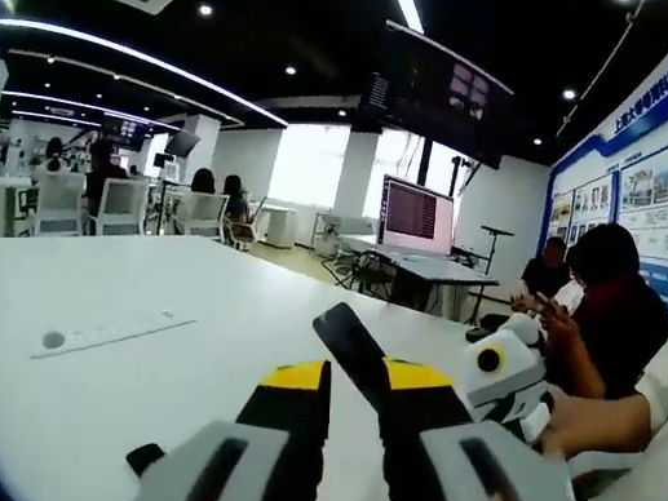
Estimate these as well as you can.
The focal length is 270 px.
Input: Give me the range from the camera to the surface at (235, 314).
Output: around 1.5 feet
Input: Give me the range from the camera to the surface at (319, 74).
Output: around 10.7 feet
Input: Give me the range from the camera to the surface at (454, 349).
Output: around 1.6 feet
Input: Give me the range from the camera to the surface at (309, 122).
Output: around 16.2 feet
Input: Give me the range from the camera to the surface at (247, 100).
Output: around 13.5 feet
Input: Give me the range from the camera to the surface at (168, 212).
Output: around 10.3 feet
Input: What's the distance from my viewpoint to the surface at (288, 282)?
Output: around 2.4 feet
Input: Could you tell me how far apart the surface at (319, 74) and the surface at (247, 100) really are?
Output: around 5.2 feet
